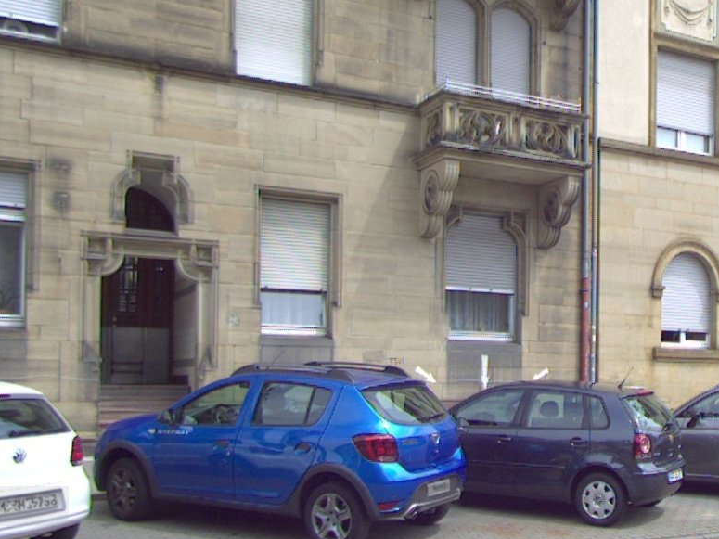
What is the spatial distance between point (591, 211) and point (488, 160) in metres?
2.77

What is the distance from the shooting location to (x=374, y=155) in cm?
1527

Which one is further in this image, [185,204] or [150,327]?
[150,327]

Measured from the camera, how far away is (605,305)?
54.2ft

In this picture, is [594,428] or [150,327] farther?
[150,327]

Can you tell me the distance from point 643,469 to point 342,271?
6826mm

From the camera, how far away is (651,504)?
10005 millimetres

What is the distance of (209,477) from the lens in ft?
29.8

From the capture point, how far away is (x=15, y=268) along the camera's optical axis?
537 inches

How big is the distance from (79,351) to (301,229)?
365cm

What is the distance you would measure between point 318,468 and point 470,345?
725cm

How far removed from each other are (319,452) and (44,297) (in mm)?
6490

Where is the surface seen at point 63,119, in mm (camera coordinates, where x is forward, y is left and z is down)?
(13713, 3900, -1912)

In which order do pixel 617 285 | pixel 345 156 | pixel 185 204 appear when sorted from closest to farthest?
pixel 185 204
pixel 345 156
pixel 617 285

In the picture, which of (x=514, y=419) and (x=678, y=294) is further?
(x=678, y=294)

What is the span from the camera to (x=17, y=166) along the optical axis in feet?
44.9

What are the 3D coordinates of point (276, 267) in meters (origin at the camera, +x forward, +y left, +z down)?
(14.77, 1.22, -0.01)

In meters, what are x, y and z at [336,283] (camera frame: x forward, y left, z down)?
(14.85, 0.32, 0.22)

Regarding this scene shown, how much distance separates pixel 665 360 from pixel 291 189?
768 cm

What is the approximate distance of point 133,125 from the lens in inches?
552

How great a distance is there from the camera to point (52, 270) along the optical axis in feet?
44.3

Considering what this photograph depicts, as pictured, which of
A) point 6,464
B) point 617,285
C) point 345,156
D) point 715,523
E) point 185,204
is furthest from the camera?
point 617,285

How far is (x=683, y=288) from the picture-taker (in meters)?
17.4
